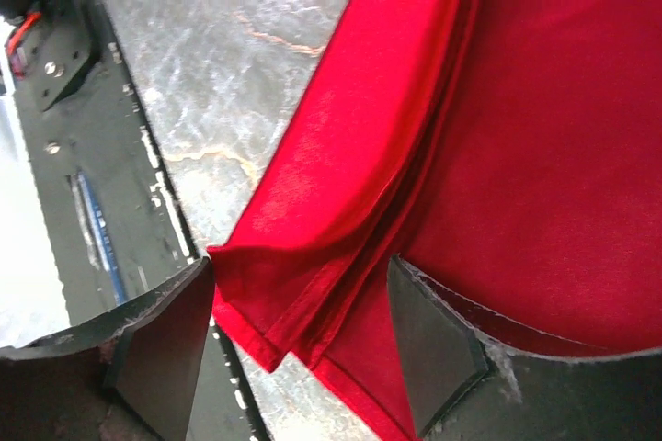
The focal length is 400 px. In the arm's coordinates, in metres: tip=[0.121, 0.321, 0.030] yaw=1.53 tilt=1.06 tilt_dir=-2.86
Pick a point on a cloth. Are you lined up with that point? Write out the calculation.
Cloth: pixel (485, 153)
Where the gripper would land if lowered straight down: (301, 266)
Gap right in the picture ≈ 0.063 m
Gap up in the picture ≈ 0.039 m
Picture right, in the arm's axes = (cos(yaw), sin(yaw)) = (cos(1.53), sin(1.53)) = (0.041, 0.999)
Picture up, in the arm's axes = (-sin(yaw), cos(yaw)) = (-0.999, 0.041)
Move = gap right · picture right + gap up · picture up = 0.063 · (0.041, 0.999) + 0.039 · (-0.999, 0.041) = (-0.036, 0.065) m
Target = tip + move = (0.121, 0.321) + (-0.036, 0.065) = (0.085, 0.386) m
Length of the move = √((-0.036)² + 0.065²) = 0.074 m
Lined up (within 0.02 m)? 0.074 ≥ 0.02, so no
